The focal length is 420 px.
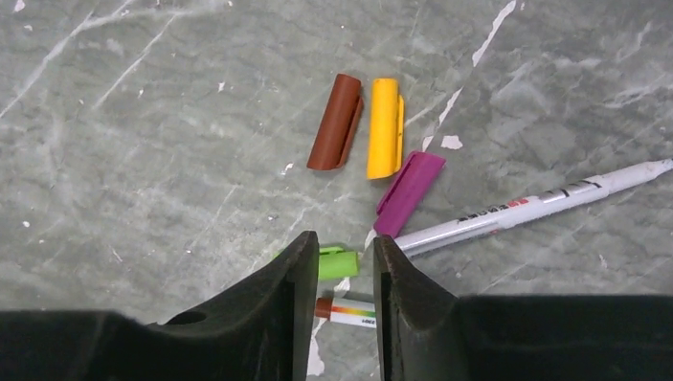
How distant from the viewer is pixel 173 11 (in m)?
0.189

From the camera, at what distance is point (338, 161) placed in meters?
0.182

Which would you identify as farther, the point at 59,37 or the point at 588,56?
the point at 59,37

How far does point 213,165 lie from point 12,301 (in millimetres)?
130

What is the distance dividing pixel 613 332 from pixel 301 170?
165mm

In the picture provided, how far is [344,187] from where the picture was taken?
0.189m

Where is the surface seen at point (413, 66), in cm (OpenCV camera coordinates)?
(3.3, -5.3, 17.8)

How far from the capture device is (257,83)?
18.8cm

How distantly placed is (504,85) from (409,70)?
0.041 m

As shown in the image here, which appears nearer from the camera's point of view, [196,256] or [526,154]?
[526,154]

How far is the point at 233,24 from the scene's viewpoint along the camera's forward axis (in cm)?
18.6

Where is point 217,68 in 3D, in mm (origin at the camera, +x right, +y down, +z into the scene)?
(-53, -55, 189)

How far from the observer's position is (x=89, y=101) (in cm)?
20.0

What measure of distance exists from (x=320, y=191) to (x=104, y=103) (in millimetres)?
109

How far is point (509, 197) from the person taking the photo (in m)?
0.180

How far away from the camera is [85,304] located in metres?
0.215

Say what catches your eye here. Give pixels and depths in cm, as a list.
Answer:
- green cap [337, 264]: 18.5 cm
- brown cap [335, 122]: 17.6 cm
